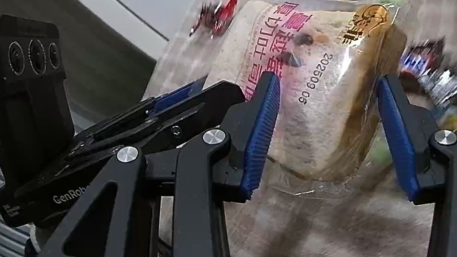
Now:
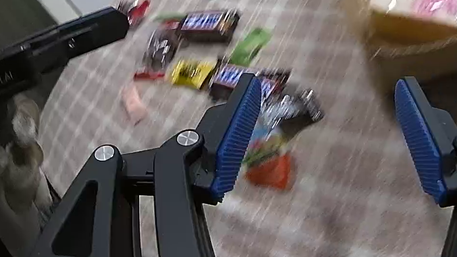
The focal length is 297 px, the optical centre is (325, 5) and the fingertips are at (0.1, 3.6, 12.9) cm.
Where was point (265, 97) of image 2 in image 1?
[423, 73]
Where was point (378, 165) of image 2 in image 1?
out of view
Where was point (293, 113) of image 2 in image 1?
out of view
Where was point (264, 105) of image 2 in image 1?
[430, 82]
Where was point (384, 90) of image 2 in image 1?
out of view
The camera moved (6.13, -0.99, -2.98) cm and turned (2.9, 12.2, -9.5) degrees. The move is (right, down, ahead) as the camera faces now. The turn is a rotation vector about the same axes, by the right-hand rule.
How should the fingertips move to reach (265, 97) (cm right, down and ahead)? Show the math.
Match in image 1: (423, 73)
Lens distortion: too large to triangulate
Depth ≈ 21.5 cm
Right of the camera ≈ -4.6 cm
Down from the camera ≈ 6.9 cm
Offset = (right, down, depth) - fingertips = (-4.6, 6.9, 21.5) - (0.1, 3.6, 12.9) = (-4.7, 3.3, 8.6) cm
Would the fingertips close on that exact spot? no
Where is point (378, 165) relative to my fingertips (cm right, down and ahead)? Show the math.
Match in image 1: out of view, so can't triangulate
Depth ≈ 17.2 cm
Right of the camera ≈ 3.5 cm
Down from the camera ≈ 10.5 cm
Offset = (right, down, depth) - fingertips = (3.5, 10.5, 17.2) - (0.1, 3.6, 12.9) = (3.4, 6.9, 4.3) cm
Would the fingertips close on that exact spot? no
